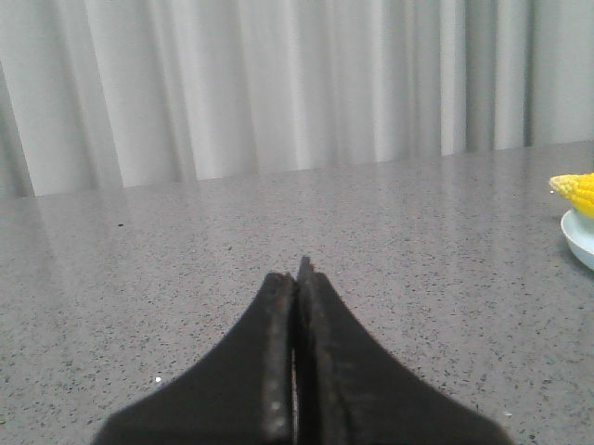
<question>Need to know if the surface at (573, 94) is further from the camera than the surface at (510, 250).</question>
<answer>Yes</answer>
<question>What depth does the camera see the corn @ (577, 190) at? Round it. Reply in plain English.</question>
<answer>Looking through the camera, the corn @ (577, 190) is about 39 cm away.</answer>
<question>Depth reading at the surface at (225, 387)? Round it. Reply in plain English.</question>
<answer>The surface at (225, 387) appears at a camera distance of 7 cm.</answer>
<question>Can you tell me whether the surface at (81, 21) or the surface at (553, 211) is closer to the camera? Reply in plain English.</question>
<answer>The nearer to the camera, of the surface at (81, 21) and the surface at (553, 211), is the surface at (553, 211).</answer>
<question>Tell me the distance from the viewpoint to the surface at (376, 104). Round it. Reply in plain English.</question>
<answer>From where the picture was taken, the surface at (376, 104) is about 73 cm away.</answer>
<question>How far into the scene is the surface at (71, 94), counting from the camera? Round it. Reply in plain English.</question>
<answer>The depth of the surface at (71, 94) is 74 cm.</answer>
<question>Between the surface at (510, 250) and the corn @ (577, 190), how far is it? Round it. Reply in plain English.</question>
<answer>The distance of the corn @ (577, 190) from the surface at (510, 250) is about 8 cm.</answer>
